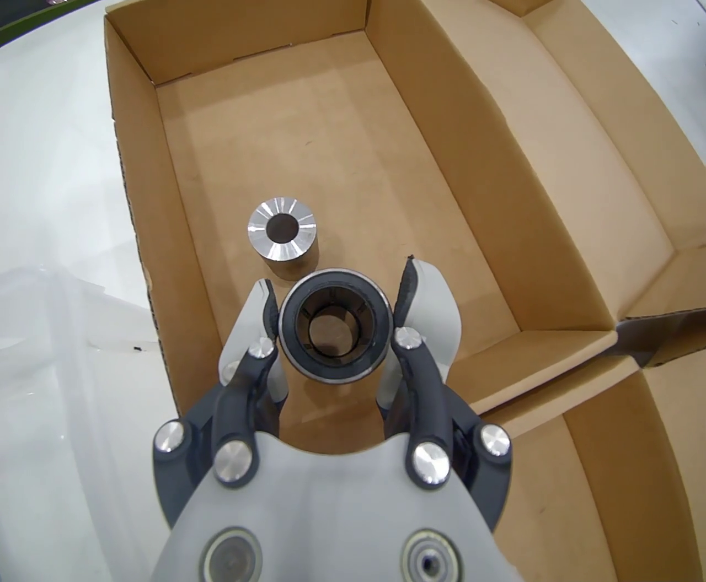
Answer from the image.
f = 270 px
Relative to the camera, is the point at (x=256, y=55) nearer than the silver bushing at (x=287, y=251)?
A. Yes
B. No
B

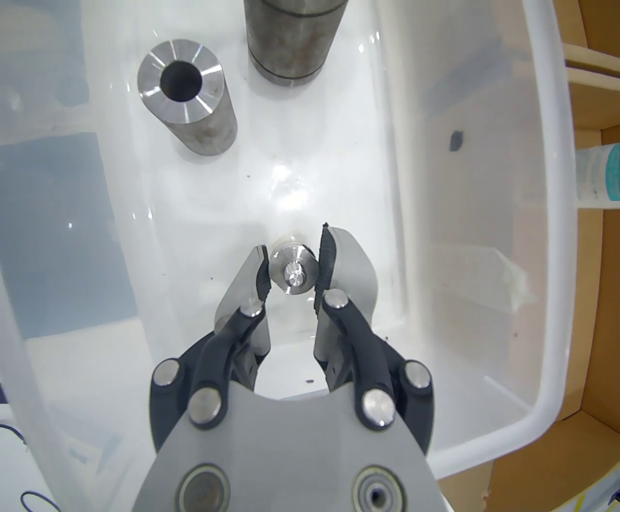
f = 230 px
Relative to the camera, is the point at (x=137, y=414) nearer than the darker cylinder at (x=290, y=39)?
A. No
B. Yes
A

